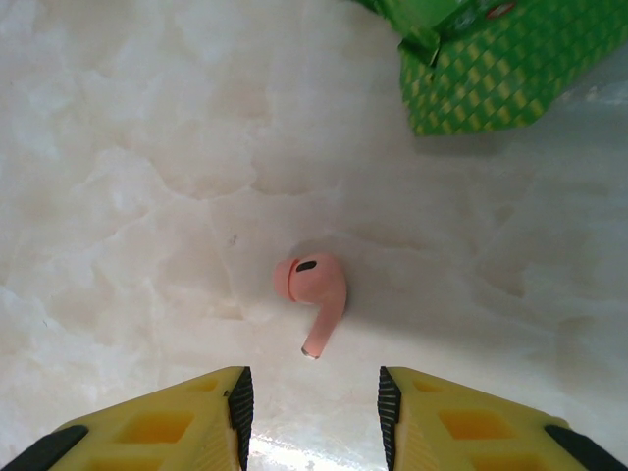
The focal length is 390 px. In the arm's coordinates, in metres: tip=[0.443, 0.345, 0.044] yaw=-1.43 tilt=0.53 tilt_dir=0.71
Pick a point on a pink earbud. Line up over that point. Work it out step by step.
Pink earbud: at (314, 292)
Where the gripper would land: (344, 350)
Error right in the image ~ -0.005 m
Error up in the image ~ 0.020 m
Image right, in the arm's axes = (cos(yaw), sin(yaw)) = (cos(-1.43), sin(-1.43)) = (0.140, -0.990)
Image up, in the arm's axes = (-sin(yaw), cos(yaw)) = (0.990, 0.140)
Move = error right * image right + error up * image up = -0.005 * (0.140, -0.990) + 0.020 * (0.990, 0.140) = (0.019, 0.008) m
New position = tip + move = (0.443, 0.345) + (0.019, 0.008) = (0.462, 0.353) m
Distance to move = sqrt(0.019**2 + 0.008**2) = 0.021 m
Already lined up (within 0.02 m)? 0.021 >= 0.02, so no
